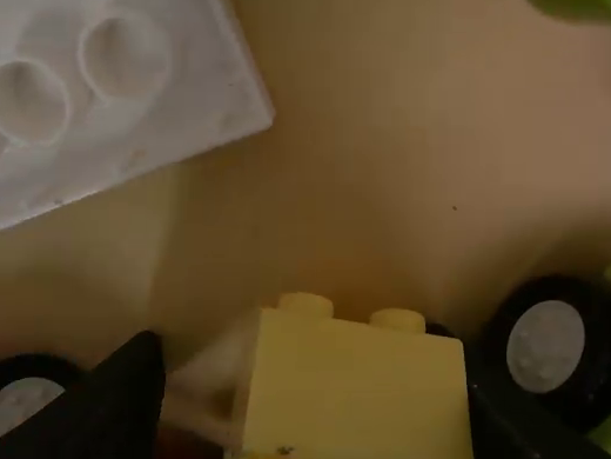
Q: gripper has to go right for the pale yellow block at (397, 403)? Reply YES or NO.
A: YES
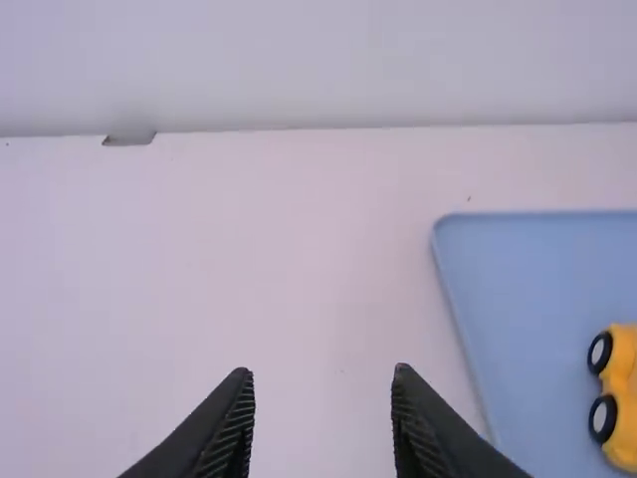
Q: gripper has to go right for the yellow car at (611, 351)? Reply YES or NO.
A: YES
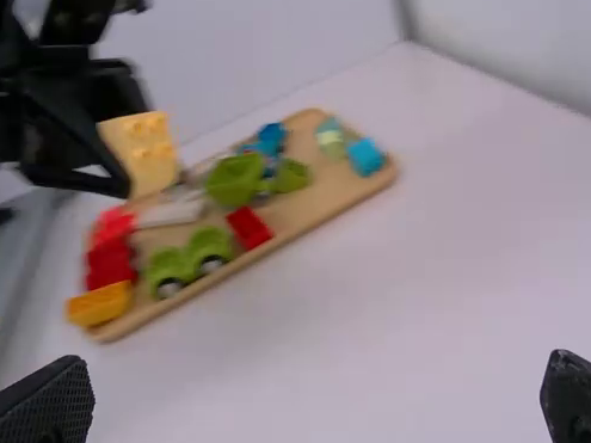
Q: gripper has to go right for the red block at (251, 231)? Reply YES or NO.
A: NO
